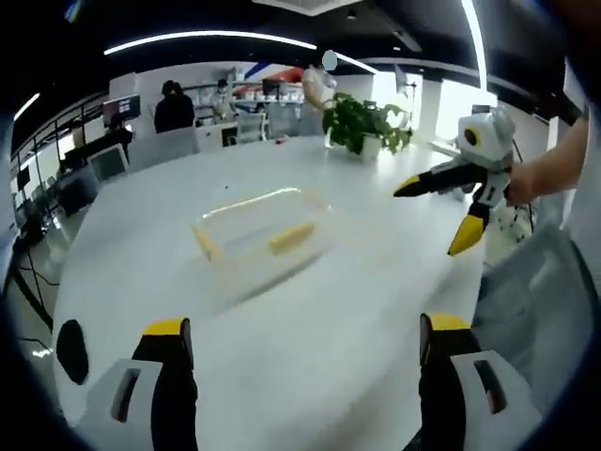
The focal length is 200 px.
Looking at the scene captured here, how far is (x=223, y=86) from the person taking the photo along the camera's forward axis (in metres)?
3.490

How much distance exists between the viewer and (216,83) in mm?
3528

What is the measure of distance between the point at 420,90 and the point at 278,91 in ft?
12.601

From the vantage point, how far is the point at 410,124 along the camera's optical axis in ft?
6.067

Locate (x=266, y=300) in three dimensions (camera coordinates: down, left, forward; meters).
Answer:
(0.088, 0.047, 0.224)

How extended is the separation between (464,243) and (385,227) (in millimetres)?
219

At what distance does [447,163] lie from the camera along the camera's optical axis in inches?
9.18

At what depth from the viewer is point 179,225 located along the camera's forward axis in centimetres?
34.0

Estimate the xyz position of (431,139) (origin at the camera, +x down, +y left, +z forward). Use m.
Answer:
(-2.301, -3.355, 4.177)

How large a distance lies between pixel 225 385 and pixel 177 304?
4.68 inches

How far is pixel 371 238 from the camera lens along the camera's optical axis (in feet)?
1.111

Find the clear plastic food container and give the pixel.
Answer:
(259, 234)

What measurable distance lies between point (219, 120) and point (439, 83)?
5.558 metres

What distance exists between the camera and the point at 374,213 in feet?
1.347

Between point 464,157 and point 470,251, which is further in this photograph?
point 470,251

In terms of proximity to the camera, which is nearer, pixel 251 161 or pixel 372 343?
pixel 372 343

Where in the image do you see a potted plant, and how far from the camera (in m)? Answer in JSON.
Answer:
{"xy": [364, 119], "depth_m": 0.653}

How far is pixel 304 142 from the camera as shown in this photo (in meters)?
1.093

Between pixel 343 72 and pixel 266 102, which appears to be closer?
pixel 266 102
